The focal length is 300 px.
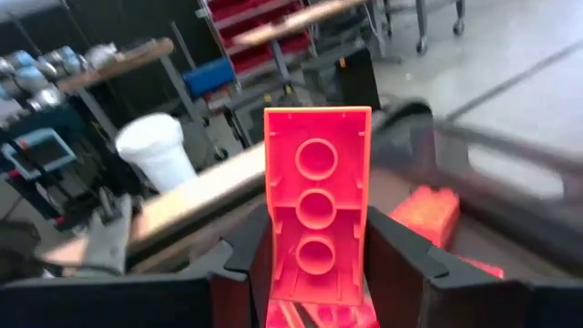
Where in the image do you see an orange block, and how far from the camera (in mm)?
(317, 200), 96 mm

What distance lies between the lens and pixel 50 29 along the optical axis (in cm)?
289.6

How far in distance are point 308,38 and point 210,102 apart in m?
1.397

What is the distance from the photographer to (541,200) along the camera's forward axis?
0.163 meters

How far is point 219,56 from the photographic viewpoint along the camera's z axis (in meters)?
3.596

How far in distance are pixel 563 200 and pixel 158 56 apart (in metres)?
2.148

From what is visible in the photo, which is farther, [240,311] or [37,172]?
[37,172]

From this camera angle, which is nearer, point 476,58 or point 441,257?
point 441,257

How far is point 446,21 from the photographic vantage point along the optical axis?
12.148 feet

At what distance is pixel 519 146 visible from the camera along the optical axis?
0.526ft

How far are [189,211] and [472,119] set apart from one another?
6.379ft

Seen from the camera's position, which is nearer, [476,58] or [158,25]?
[476,58]

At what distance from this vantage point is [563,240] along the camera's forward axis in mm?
161

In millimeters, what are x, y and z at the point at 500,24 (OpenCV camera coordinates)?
(2191, -1475, 3063)

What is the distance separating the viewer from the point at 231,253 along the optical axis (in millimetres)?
66

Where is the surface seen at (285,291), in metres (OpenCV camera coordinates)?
(-0.002, 0.042, 0.098)

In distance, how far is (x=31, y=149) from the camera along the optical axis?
1832 millimetres

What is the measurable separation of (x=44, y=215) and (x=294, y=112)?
2.601 m
